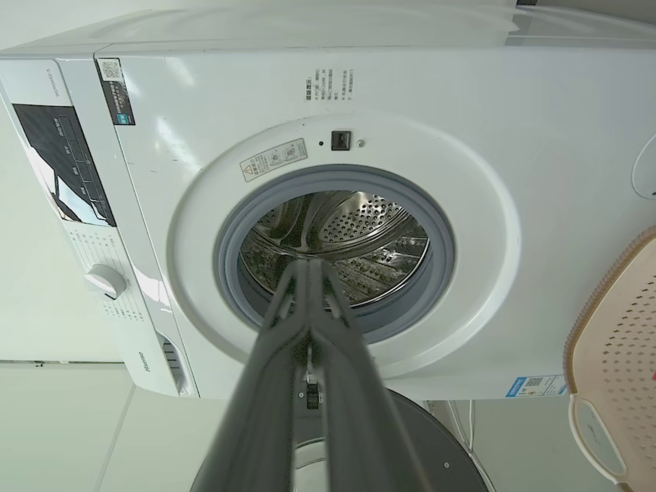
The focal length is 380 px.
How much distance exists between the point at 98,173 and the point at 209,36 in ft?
0.66

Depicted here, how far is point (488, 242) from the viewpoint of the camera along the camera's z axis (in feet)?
1.72

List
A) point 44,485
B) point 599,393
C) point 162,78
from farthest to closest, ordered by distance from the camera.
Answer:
point 44,485 → point 599,393 → point 162,78

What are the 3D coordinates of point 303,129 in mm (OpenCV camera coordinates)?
(-28, -130, 416)

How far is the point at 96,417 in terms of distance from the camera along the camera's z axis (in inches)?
45.58

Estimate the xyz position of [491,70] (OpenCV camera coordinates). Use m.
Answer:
(0.160, -0.173, 0.377)

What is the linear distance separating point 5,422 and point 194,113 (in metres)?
1.39

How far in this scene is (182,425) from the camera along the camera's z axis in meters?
1.15

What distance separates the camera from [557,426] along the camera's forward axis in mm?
807

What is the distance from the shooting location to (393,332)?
63.3 cm

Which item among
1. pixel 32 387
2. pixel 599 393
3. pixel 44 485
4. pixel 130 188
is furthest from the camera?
pixel 32 387

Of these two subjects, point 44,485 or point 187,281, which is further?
point 44,485

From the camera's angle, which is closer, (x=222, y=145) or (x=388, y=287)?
(x=222, y=145)

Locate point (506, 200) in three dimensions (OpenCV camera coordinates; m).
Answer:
(0.217, -0.056, 0.472)

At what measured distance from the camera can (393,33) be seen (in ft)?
1.36

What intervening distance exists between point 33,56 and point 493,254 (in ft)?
1.93

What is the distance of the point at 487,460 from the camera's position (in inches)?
44.50

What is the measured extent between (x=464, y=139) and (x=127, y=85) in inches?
14.07

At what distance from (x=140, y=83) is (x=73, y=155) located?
0.13 meters

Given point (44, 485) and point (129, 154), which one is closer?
point (129, 154)

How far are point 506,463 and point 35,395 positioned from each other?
4.985 ft

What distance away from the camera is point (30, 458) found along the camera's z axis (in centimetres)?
103.3

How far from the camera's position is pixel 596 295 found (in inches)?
19.78
